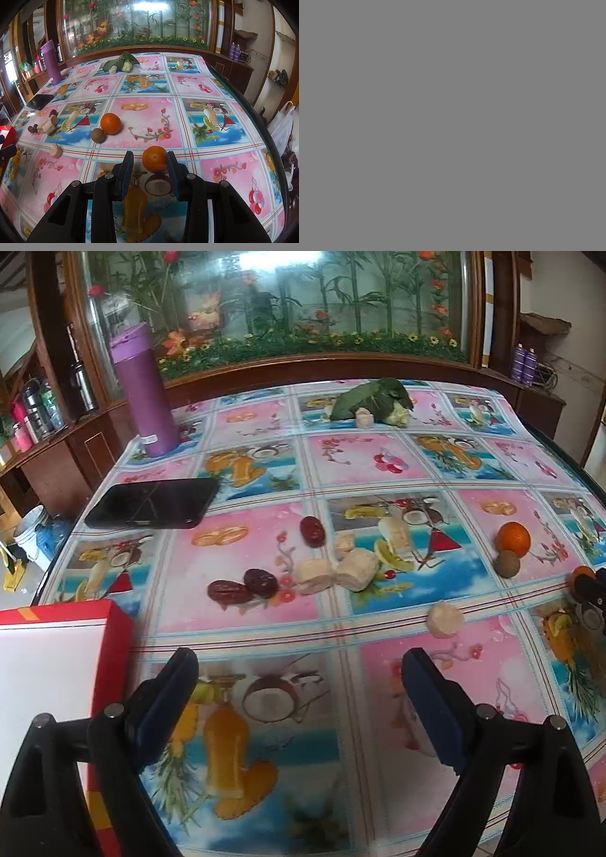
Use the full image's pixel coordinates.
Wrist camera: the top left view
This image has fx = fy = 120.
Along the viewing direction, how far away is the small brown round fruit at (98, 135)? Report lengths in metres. Approximately 0.157 m.
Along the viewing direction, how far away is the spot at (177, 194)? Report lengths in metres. Approximately 0.065 m.
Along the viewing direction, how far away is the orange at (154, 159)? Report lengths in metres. Approximately 0.121 m.
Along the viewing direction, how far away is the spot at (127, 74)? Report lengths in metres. Approximately 0.354 m.
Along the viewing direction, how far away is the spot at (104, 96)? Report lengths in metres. Approximately 0.259 m.
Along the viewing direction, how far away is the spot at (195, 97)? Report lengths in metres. Approximately 0.251 m.
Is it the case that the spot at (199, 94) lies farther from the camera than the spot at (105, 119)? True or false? True.
